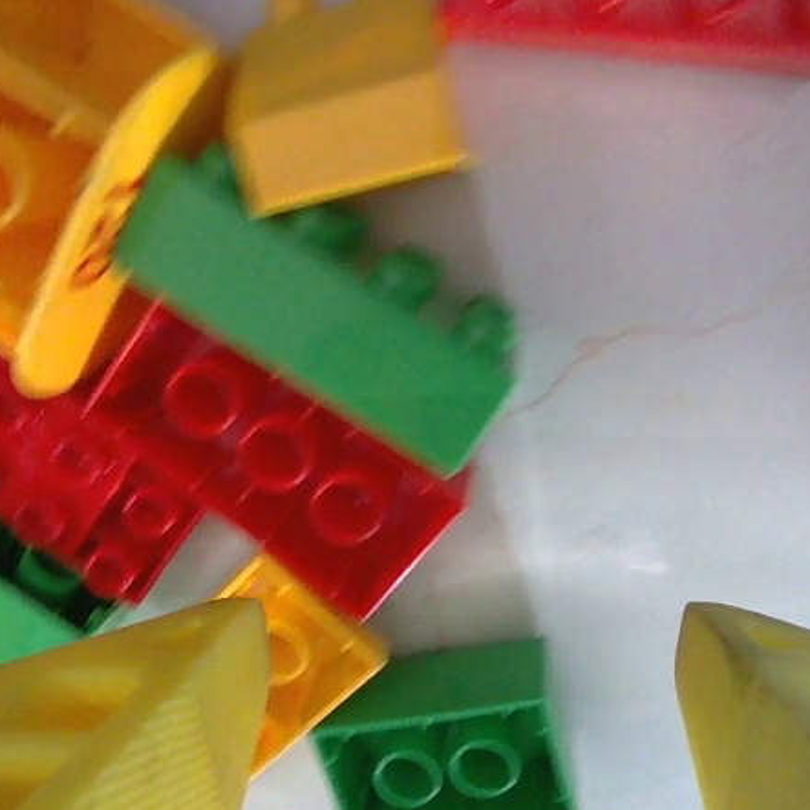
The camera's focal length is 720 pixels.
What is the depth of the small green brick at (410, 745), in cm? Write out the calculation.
Actual span ≈ 4.6 cm
Endpoints: (319, 758), (549, 727)
Apparent span = √((549 - 319)² + (758 - 727)²) = 232 px
Distance = focal length × actual span / apparent span = 720 × 4.6 / 232 = 14.3 cm
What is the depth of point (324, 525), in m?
0.130
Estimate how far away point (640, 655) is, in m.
0.155
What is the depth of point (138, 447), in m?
0.128
